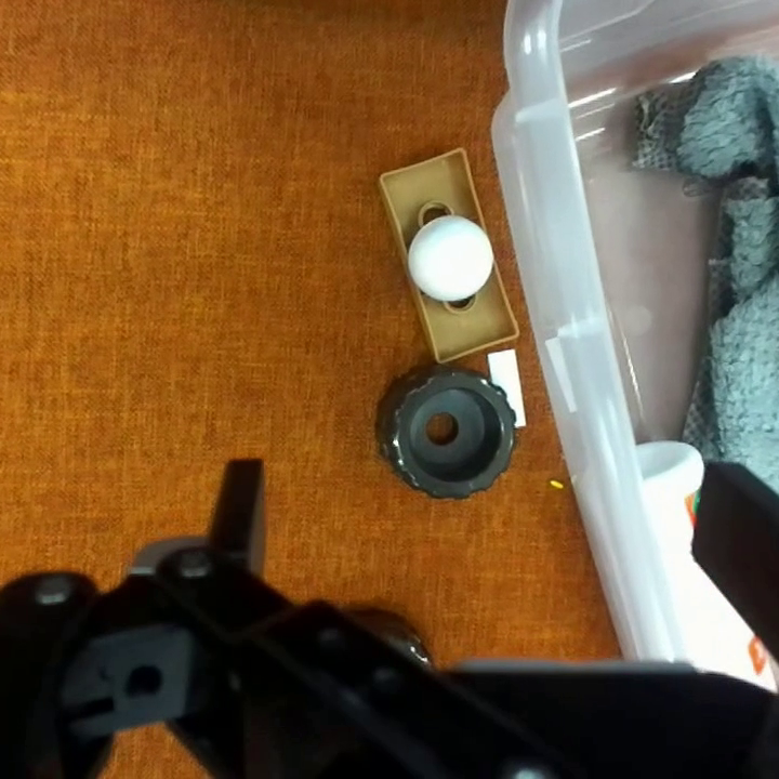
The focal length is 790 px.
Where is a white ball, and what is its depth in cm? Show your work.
Location: (450, 247)
Opposite edges: (420, 289), (480, 228)
Span in the image = √((480 − 420)² + (289 − 228)²) = 86 px
Actual span ≈ 3.6 cm
Distance from the camera = focal length × actual span ÷ span in the image = 790 × 3.6 ÷ 86 = 33.1 cm
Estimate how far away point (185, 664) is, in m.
0.12
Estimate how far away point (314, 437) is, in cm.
37.7
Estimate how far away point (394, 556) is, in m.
0.39
